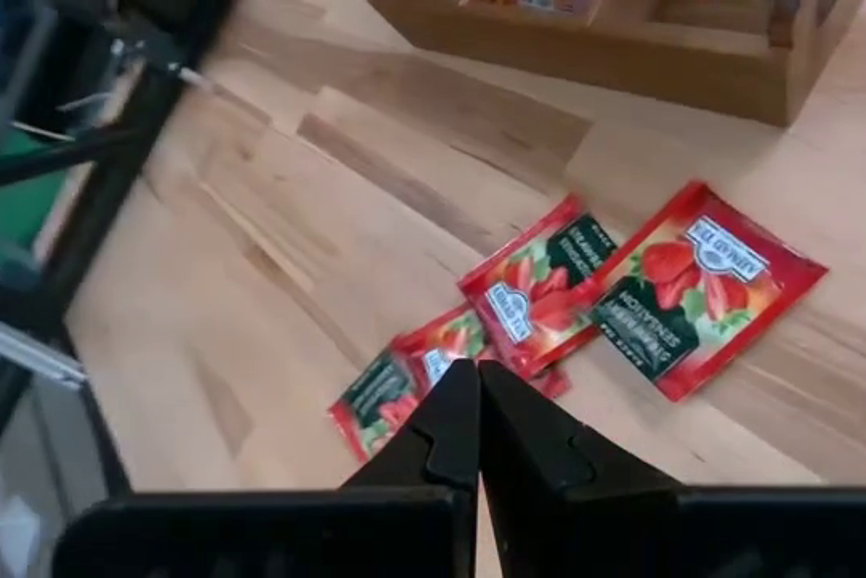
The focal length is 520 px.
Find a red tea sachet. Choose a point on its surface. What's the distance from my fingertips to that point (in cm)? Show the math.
Where the fingertips would meet: at (482, 379), depth ≈ 10.9 cm
Red tea sachet: at (690, 291), depth ≈ 21.5 cm
Ahead = object depth - fingertip depth = 21.5 - 10.9 = 10.6 cm
Right of the fingertips ≈ 9.7 cm
Down from the fingertips ≈ -1.8 cm
Distance = √(ahead² + right² + down²) = √(10.6² + 9.7² + (-1.8)²) = 14.5 cm
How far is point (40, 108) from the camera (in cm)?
72.4
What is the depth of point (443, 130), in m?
0.32
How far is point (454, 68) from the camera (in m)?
0.33
